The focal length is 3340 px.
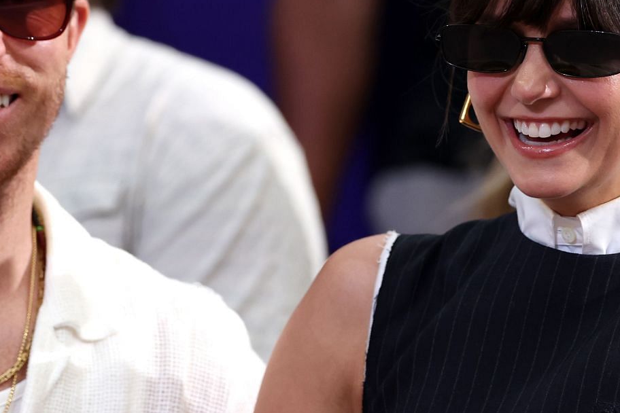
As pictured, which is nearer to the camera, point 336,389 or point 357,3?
point 336,389

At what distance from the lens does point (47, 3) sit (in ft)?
12.4

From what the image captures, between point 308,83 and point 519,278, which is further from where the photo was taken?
point 308,83

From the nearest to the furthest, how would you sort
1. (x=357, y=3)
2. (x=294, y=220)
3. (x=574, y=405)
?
(x=574, y=405), (x=294, y=220), (x=357, y=3)

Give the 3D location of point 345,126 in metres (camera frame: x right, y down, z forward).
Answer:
(0.07, -0.16, 6.74)

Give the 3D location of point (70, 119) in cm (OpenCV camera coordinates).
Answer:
(-38, -14, 530)

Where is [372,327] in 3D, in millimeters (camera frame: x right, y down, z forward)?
(64, 123, 3375)

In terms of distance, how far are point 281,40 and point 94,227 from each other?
5.42 feet

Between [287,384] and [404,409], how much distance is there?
18 cm

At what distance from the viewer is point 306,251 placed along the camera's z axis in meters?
5.32

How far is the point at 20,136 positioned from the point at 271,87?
10.9ft

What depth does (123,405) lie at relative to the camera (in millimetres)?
3777

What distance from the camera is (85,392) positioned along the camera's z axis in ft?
12.3

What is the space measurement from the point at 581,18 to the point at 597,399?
0.37 meters

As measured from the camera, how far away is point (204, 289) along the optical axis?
13.6 ft

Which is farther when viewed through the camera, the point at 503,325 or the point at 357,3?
the point at 357,3

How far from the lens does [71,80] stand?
5.30m

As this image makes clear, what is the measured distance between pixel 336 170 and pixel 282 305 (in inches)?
65.2

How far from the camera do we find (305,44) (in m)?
6.63

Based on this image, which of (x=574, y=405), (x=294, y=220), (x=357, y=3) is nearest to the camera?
(x=574, y=405)

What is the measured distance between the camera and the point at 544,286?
10.7 ft

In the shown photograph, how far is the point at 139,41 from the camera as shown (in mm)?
5630

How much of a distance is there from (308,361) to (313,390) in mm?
32
